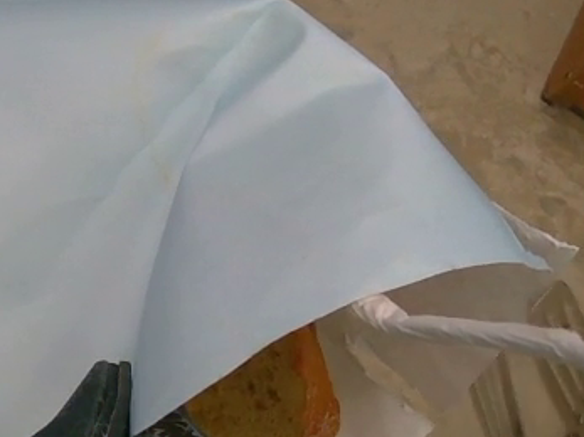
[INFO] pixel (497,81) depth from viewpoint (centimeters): 41.3
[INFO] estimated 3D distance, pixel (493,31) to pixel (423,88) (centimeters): 5.9
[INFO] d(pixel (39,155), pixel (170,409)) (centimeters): 14.4
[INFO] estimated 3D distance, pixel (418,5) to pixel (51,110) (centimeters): 24.5
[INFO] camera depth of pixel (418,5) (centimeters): 41.2
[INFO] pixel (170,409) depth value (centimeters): 10.8
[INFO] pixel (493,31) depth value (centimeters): 42.3
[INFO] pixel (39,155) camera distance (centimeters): 22.8
